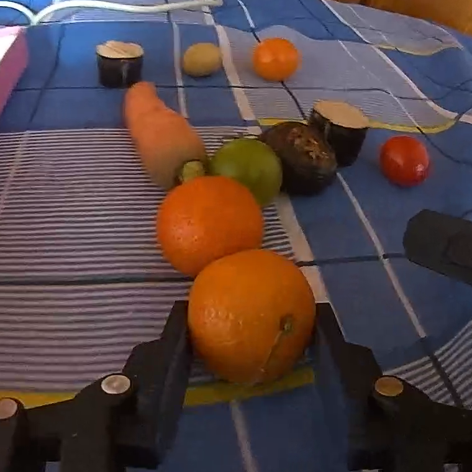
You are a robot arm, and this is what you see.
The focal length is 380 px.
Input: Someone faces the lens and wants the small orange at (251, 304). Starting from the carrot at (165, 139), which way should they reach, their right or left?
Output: left
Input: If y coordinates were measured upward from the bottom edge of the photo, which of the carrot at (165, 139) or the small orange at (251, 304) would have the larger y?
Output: the carrot
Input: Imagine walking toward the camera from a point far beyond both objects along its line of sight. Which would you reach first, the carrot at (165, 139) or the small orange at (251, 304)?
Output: the carrot
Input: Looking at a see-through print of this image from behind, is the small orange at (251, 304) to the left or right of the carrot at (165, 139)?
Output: left
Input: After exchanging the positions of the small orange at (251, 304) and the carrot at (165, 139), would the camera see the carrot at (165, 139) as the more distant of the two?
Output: no
